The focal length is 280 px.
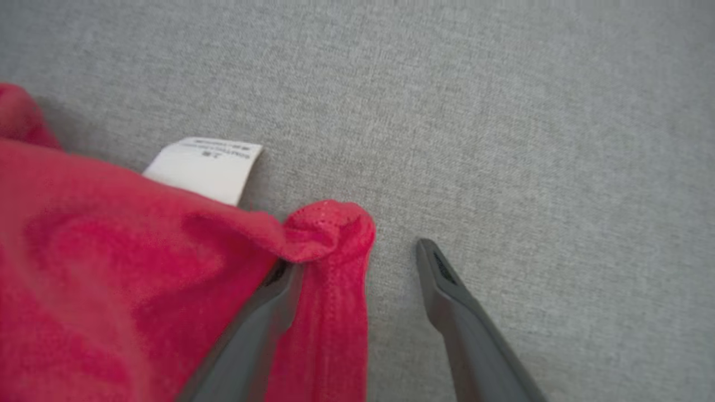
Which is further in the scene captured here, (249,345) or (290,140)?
(290,140)

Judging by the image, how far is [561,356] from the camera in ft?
0.317

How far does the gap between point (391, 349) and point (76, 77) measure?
16.3 centimetres

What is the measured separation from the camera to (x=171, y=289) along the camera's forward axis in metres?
0.092

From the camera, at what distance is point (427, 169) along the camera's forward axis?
105 millimetres

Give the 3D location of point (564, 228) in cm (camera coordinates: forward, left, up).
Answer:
(10.4, -8.0, -0.2)

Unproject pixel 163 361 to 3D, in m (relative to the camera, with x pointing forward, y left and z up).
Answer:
(0.091, 0.065, -0.047)

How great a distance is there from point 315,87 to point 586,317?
13.6 centimetres

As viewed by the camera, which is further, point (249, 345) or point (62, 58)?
point (62, 58)

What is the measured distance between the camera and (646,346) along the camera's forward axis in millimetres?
99

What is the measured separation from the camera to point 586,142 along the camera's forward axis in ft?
0.366

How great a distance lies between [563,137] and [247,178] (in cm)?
12.7

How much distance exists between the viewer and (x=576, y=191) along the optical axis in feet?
0.352

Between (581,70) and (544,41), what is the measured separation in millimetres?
21

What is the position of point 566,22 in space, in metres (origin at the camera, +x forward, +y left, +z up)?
(0.124, -0.099, 0.095)

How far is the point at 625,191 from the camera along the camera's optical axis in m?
0.109

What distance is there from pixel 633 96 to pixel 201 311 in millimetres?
201

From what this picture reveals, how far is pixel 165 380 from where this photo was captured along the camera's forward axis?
8.9 centimetres

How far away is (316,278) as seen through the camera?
0.314 ft

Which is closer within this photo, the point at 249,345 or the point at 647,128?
the point at 249,345
